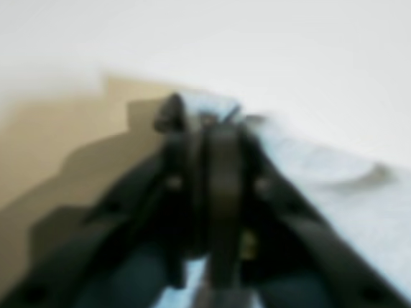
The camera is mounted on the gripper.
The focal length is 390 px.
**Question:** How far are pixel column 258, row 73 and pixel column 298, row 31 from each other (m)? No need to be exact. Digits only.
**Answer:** 0.02

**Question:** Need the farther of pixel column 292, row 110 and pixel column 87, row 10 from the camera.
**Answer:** pixel column 292, row 110

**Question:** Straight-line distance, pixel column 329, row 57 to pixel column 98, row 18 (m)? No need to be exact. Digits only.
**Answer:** 0.08

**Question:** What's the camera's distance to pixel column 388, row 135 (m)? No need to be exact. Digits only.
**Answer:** 0.15

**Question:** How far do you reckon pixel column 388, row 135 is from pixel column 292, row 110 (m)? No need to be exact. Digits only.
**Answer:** 0.04

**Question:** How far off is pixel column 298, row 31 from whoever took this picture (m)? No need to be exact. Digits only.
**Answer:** 0.14

